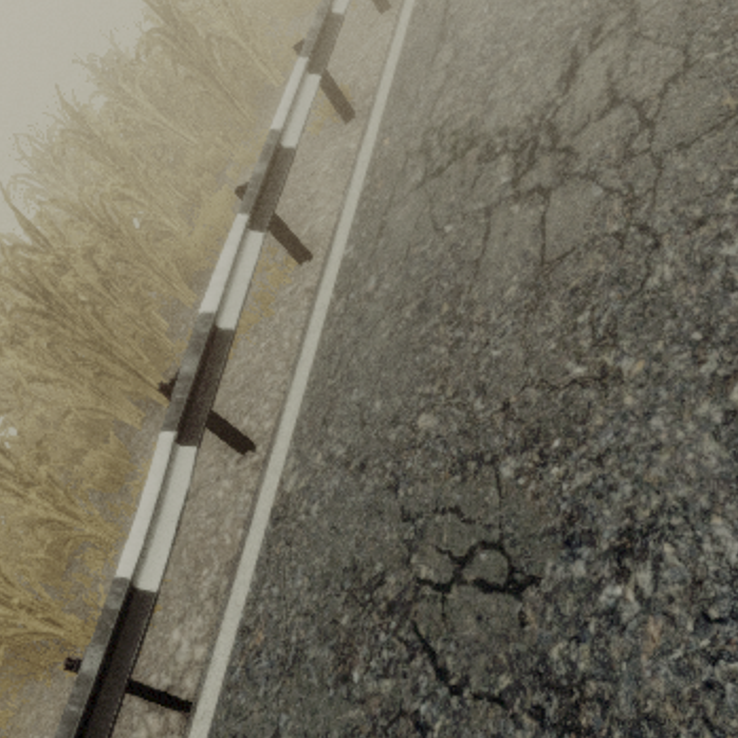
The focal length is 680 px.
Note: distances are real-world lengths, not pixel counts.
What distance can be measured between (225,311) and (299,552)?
1.89 metres

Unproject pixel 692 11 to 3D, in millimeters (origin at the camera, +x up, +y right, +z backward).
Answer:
(2139, 1937, -4802)

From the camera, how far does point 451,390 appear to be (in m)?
4.01

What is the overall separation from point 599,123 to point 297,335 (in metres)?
2.54

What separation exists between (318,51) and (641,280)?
4408mm

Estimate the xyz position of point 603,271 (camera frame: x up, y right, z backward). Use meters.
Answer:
(0.48, 1.21, -3.88)

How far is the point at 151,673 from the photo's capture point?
424 centimetres

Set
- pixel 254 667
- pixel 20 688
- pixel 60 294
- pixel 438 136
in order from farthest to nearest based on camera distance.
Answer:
pixel 438 136, pixel 60 294, pixel 20 688, pixel 254 667

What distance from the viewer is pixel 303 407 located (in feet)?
15.8

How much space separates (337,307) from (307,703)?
117 inches

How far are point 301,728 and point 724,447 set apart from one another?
2.30 m

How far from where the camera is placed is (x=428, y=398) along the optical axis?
13.4ft

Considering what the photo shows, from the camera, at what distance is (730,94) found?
4157 millimetres

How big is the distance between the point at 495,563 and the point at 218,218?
5017 millimetres

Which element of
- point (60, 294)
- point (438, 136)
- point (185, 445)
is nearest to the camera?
point (185, 445)

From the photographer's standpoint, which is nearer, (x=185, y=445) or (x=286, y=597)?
(x=286, y=597)

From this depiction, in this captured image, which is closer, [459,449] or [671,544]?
[671,544]

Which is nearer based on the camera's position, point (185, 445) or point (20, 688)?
point (185, 445)

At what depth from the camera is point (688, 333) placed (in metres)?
3.35

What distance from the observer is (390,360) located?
450cm

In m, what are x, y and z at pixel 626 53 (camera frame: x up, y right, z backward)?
(1.97, 1.61, -4.94)

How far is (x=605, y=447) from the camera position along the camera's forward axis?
126 inches

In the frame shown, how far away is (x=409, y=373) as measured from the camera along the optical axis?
170 inches
